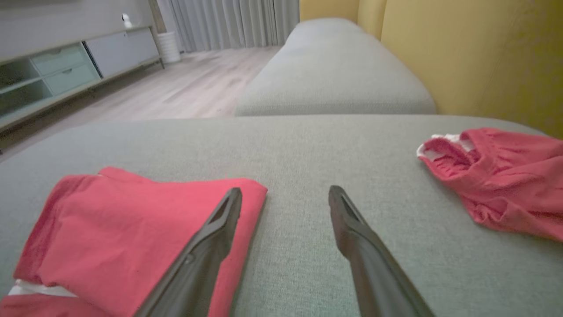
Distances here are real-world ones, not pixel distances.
How far is it from the point at (105, 157) over to the point at (495, 234)? Roughly is fine. Say it as you would aloud. -> Twenty inches.
I want to know how far the point at (502, 90) is from the camera. Roughly is fine. Say it as you would aloud. -> Seventeen inches.
Measured from the camera, is the point at (55, 36) farther than the point at (436, 88)? -> Yes.
Camera-to-point at (105, 157) range? Roughly is fine. Say it as you would aloud. -> Fourteen inches.
Order the point at (495, 234) and the point at (146, 14) by distance to the camera: which is closest? -> The point at (495, 234).
